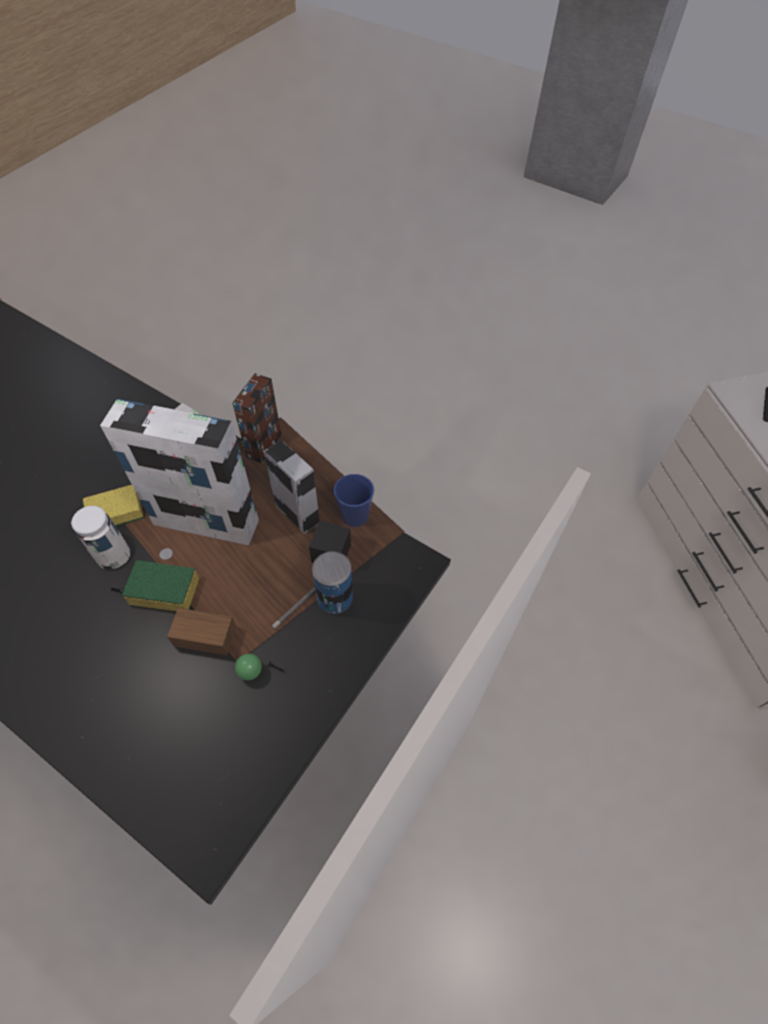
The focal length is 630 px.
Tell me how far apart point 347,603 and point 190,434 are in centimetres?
40.3

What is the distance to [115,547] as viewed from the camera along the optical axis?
115.3 centimetres

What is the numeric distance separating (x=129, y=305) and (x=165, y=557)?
2224mm

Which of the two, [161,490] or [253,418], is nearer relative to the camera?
[161,490]

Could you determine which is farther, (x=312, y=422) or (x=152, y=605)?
(x=312, y=422)

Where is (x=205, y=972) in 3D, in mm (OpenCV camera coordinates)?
(-451, 1163, 1585)

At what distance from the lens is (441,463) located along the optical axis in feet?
8.20

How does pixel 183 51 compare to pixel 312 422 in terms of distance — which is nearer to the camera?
pixel 312 422

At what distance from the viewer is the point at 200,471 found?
3.440 ft

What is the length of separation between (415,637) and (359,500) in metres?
0.94

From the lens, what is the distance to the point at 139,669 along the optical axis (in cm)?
109.2

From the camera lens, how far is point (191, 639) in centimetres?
107.6

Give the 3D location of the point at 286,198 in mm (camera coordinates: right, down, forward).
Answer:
(-547, -1758, 3519)

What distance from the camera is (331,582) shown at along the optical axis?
1.05 m

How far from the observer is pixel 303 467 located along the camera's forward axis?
111.6 centimetres

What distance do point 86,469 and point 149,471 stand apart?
1.086 feet

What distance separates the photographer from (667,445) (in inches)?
101.30
